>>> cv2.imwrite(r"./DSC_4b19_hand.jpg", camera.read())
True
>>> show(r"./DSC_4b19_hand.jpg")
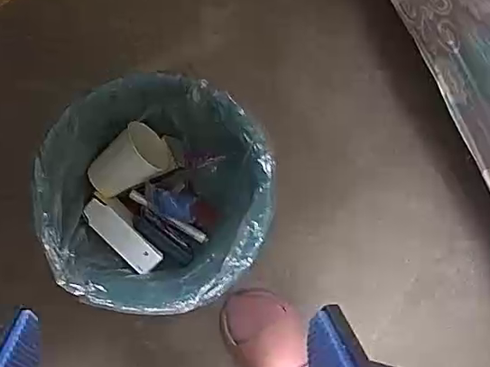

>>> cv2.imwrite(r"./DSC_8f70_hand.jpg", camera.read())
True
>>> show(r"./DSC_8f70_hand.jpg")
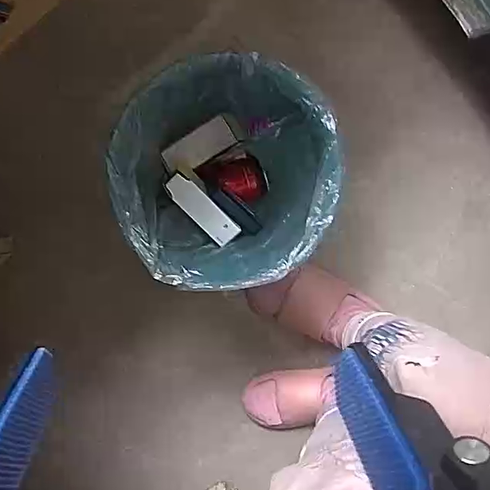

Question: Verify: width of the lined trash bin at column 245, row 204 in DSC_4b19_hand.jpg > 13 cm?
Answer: Yes

